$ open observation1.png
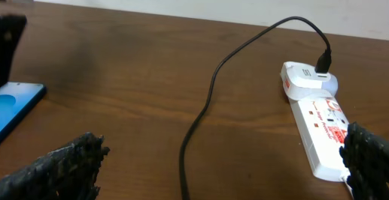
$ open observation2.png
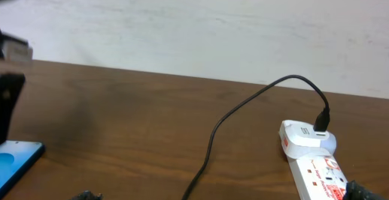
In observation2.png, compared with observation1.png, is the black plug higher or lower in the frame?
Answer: Lower
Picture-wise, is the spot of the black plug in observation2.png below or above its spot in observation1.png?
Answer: Below
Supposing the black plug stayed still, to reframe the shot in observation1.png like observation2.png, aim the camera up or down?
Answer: Up
